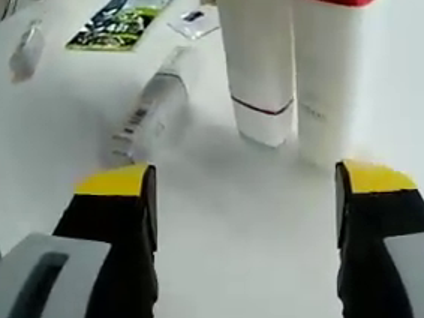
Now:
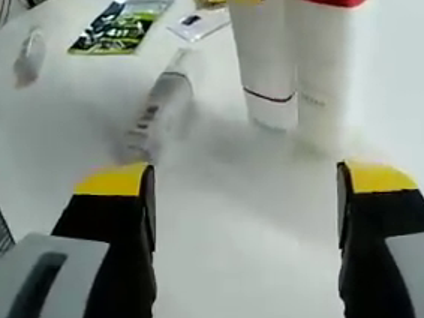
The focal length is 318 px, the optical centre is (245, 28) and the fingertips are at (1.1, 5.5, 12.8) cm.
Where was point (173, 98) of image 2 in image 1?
[167, 100]
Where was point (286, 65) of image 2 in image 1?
[283, 71]
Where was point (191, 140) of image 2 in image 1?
[183, 145]
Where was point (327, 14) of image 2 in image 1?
[330, 12]
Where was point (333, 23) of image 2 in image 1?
[337, 21]
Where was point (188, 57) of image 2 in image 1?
[185, 56]
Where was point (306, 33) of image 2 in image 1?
[305, 34]
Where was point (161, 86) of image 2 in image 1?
[153, 87]
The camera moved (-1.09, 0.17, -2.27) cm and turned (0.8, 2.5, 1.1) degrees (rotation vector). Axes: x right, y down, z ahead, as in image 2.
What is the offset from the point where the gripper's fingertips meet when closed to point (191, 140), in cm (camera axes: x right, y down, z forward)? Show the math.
In image 1: (183, 145)
Lens distortion: small
Without the rotation = (183, 145) rotated by (-0.8, -2.5, -1.1) degrees = (170, 153)
Shift in x = 170 − 191 = -21 px
Pixels from centre = 170 − 245 = -75 px
Depth = (focal length × move right − pixels from centre × move ahead) / shift = (318 × (-1.09) − (-75) × (-2.27)) / (-21) = (-346.62 − 170.25) / (-21) = -516.87 / (-21) = 24.6 cm
Right of the camera ≈ -4.5 cm
Down from the camera ≈ 9.2 cm
Offset = (right, down, depth) − fingertips = (-4.5, 9.2, 24.6) − (1.1, 5.5, 12.8) = (-5.6, 3.7, 11.8) cm
Would closing now pinch that exact spot? no
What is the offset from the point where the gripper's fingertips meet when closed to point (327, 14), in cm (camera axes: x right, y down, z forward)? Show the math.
In image 1: (330, 12)
Lens distortion: small
Without the rotation = (330, 12) rotated by (-0.8, -2.5, -1.1) degrees = (315, 15)
Shift in x = 315 − 327 = -12 px
Pixels from centre = 315 − 245 = 70 px
Depth = (focal length × move right − pixels from centre × move ahead) / shift = (318 × (-1.09) − 70 × (-2.27)) / (-12) = (-346.62 − (-158.9)) / (-12) = -187.72 / (-12) = 15.6 cm
Right of the camera = (x − centre x) × depth / focal length = (327 − 245) × 15.6 / 318 = 4.0 cm
Down from the camera = (y − centre y) × depth / focal length = (14 − 28) × 15.6 / 318 = -0.7 cm
Offset = (right, down, depth) − fingertips = (4.0, -0.7, 15.6) − (1.1, 5.5, 12.8) = (2.9, -6.2, 2.8) cm
Would closing now pinch that exact spot? no
